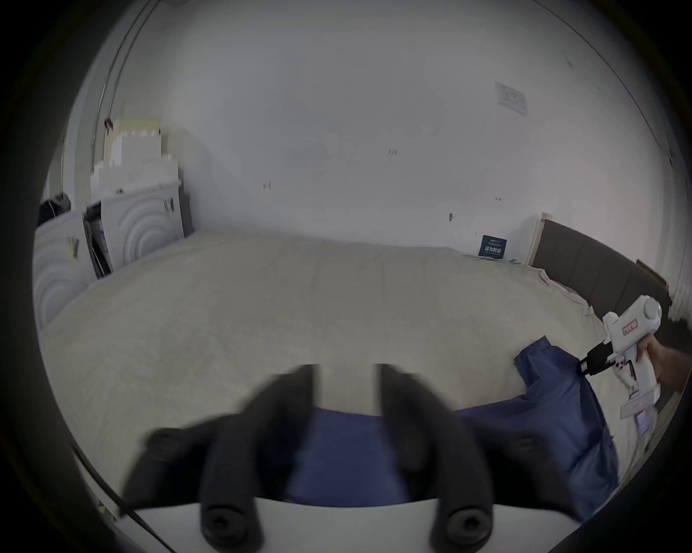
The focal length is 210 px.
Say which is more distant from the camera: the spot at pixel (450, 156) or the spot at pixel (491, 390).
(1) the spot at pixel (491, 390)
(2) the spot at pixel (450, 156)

2

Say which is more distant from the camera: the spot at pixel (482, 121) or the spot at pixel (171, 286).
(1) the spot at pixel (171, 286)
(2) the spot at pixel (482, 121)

2

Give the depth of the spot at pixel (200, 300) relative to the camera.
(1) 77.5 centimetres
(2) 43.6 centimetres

2

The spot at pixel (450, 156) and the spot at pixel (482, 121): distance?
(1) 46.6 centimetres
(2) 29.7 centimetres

2

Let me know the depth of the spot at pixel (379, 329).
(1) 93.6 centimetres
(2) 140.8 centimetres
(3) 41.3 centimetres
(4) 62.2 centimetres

3

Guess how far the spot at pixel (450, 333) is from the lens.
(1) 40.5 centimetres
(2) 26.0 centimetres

1

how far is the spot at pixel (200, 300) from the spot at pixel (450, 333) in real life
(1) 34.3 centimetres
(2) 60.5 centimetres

2

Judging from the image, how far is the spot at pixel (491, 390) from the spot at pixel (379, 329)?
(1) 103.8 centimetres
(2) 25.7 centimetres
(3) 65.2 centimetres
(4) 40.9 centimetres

2

